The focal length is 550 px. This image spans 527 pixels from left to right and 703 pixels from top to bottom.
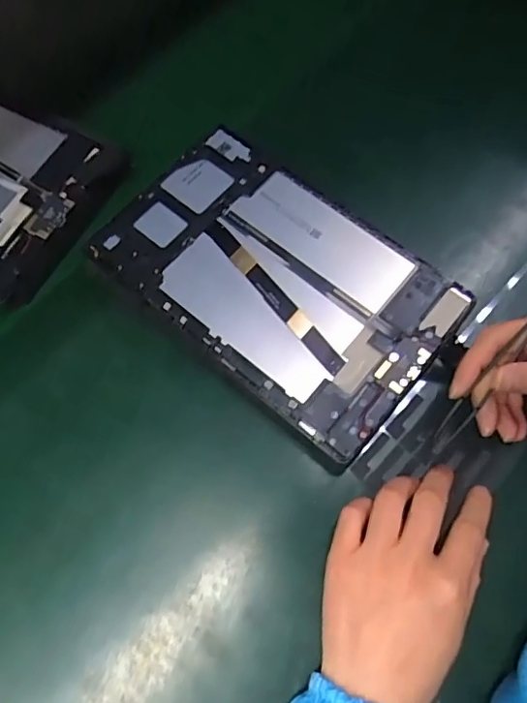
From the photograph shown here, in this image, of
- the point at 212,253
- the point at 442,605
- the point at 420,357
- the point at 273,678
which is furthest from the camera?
the point at 212,253

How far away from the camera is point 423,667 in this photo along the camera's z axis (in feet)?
0.921

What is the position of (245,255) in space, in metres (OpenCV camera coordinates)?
(-0.013, -0.068, 0.388)

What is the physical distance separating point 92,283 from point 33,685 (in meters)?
0.257

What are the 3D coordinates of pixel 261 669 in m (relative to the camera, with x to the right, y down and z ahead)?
(-0.001, 0.186, 0.319)

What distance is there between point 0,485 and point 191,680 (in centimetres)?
17.5

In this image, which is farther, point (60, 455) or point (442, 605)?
point (60, 455)

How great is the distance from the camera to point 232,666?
321 millimetres

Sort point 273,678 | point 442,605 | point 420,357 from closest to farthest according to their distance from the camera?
point 442,605 → point 273,678 → point 420,357

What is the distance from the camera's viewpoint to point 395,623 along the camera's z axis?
28.5 cm

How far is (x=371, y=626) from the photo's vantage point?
0.952ft

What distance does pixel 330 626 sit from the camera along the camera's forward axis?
303 millimetres

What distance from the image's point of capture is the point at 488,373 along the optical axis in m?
0.334

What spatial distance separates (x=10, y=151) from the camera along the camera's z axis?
0.440 metres

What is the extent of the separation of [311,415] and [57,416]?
0.575 feet

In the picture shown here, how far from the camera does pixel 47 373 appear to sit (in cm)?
38.2

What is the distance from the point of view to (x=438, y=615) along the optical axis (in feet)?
0.932

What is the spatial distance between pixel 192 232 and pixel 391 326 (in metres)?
0.158

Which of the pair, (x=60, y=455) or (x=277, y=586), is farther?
(x=60, y=455)

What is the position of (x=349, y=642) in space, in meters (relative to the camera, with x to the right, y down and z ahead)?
(0.046, 0.156, 0.293)

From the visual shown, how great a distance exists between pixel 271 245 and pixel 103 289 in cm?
12.5

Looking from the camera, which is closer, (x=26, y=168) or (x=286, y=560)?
(x=286, y=560)

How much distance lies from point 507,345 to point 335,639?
19.4 cm
